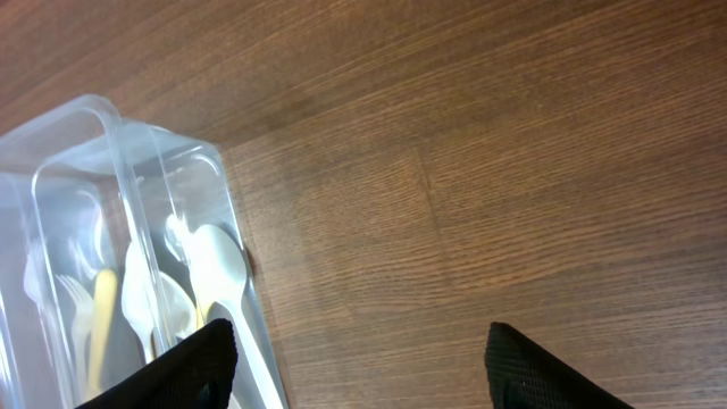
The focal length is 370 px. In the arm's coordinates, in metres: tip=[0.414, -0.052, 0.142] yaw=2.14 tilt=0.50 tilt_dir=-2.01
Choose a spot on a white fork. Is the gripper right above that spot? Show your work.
White fork: at (82, 324)
Where the gripper would land: (425, 254)
Error right in the image ≈ -0.315 m
Error up in the image ≈ -0.084 m
Image right, in the arm's axes = (cos(yaw), sin(yaw)) = (cos(2.14), sin(2.14)) = (-0.539, 0.842)
Image up, in the arm's axes = (-sin(yaw), cos(yaw)) = (-0.842, -0.539)
Move = error right * image right + error up * image up = -0.315 * (-0.539, 0.842) + (-0.084) * (-0.842, -0.539) = (0.241, -0.220) m
Goal = tip + move = (0.414, -0.052) + (0.241, -0.220) = (0.655, -0.272) m
Length of the move = sqrt(0.241^2 + (-0.220)^2) = 0.326 m
Lined up (within 0.02 m)? 0.326 >= 0.02, so no
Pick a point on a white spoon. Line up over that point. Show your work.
White spoon: at (218, 268)
Where the gripper would land: (425, 254)
Error right in the image ≈ -0.154 m
Error up in the image ≈ -0.019 m
Image right, in the arm's axes = (cos(yaw), sin(yaw)) = (cos(2.14), sin(2.14)) = (-0.539, 0.842)
Image up, in the arm's axes = (-sin(yaw), cos(yaw)) = (-0.842, -0.539)
Move = error right * image right + error up * image up = -0.154 * (-0.539, 0.842) + (-0.019) * (-0.842, -0.539) = (0.099, -0.119) m
Goal = tip + move = (0.414, -0.052) + (0.099, -0.119) = (0.513, -0.171) m
Length of the move = sqrt(0.099^2 + (-0.119)^2) = 0.155 m
Lined up before the move (within 0.02 m)? 0.155 >= 0.02, so no
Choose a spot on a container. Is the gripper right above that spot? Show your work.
Container: at (105, 176)
Where the gripper would land: (425, 254)
Error right in the image ≈ -0.278 m
Error up in the image ≈ 0.053 m
Image right, in the arm's axes = (cos(yaw), sin(yaw)) = (cos(2.14), sin(2.14)) = (-0.539, 0.842)
Image up, in the arm's axes = (-sin(yaw), cos(yaw)) = (-0.842, -0.539)
Move = error right * image right + error up * image up = -0.278 * (-0.539, 0.842) + 0.053 * (-0.842, -0.539) = (0.105, -0.263) m
Goal = tip + move = (0.414, -0.052) + (0.105, -0.263) = (0.519, -0.315) m
Length of the move = sqrt(0.105^2 + (-0.263)^2) = 0.283 m
Lined up (within 0.02 m)? 0.283 >= 0.02, so no
